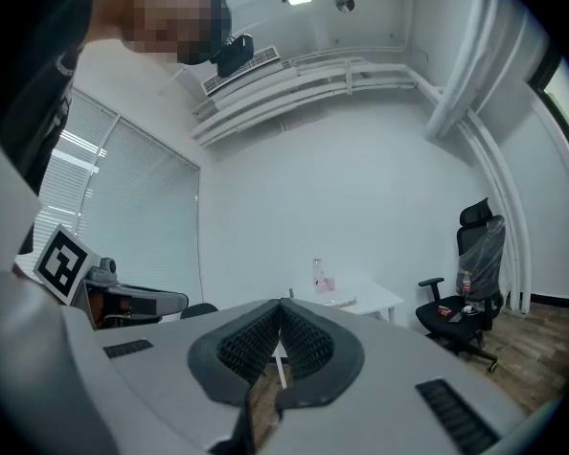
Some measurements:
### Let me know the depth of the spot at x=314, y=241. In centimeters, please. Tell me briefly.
The camera is separated from the spot at x=314, y=241 by 132.3 centimeters.

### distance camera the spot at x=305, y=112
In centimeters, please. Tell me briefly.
From the viewpoint of this photo, the spot at x=305, y=112 is 164.9 centimeters away.

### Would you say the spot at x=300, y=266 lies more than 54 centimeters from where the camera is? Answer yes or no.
yes

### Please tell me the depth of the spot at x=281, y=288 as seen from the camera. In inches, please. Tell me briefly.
The distance from the camera to the spot at x=281, y=288 is 52.5 inches.

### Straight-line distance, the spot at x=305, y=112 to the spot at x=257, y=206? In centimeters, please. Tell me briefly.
The Euclidean distance from the spot at x=305, y=112 to the spot at x=257, y=206 measures 145.6 centimeters.

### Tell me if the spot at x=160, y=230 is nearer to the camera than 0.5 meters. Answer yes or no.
no

